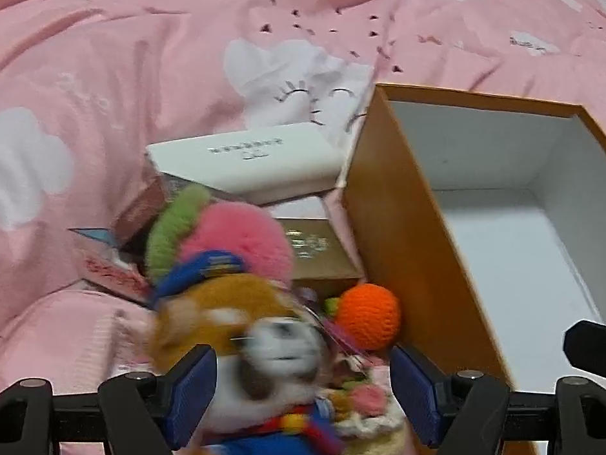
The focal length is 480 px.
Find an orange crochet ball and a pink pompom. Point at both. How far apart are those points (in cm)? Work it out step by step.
Orange crochet ball: pixel (370, 314), depth ≈ 29.2 cm
Pink pompom: pixel (239, 234), depth ≈ 27.5 cm
Difference across the image ≈ 9.2 cm
Depth difference = 29.2 - 27.5 = 1.7 cm
Straight-line distance = sqrt(difference across the image^2 + depth difference^2) = sqrt(9.2^2 + 1.7^2) = 9.4 cm
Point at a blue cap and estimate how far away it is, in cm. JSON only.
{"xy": [201, 273], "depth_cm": 19.5}
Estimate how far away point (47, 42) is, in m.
0.33
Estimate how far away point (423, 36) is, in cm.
62.0
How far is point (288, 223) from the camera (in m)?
0.33
